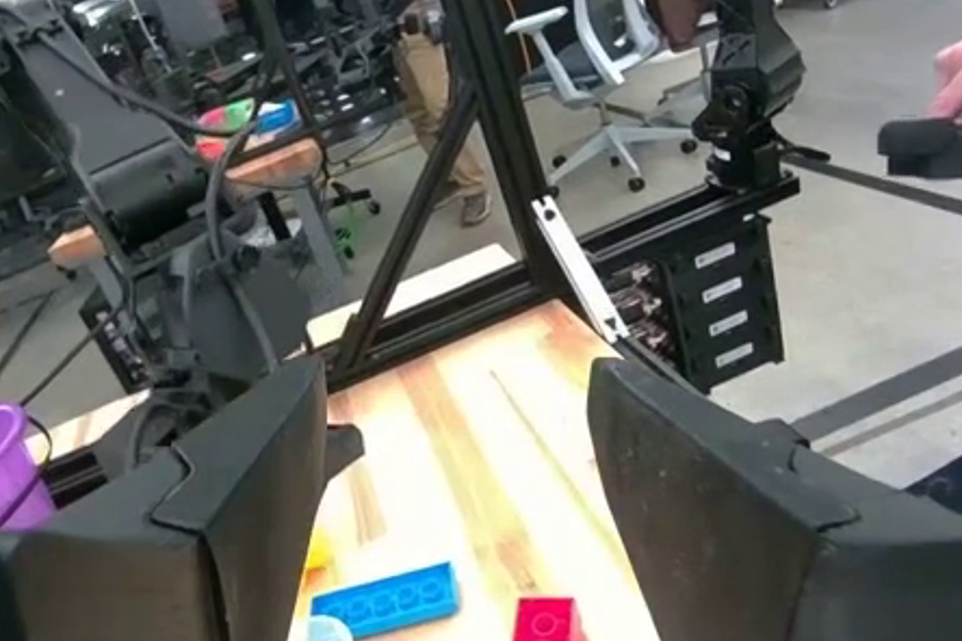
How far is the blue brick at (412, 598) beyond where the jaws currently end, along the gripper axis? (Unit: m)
Around 0.254 meters to go.
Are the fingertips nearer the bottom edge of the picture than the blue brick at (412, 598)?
No.
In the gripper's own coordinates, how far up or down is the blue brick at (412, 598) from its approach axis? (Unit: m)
Go 0.296 meters down.
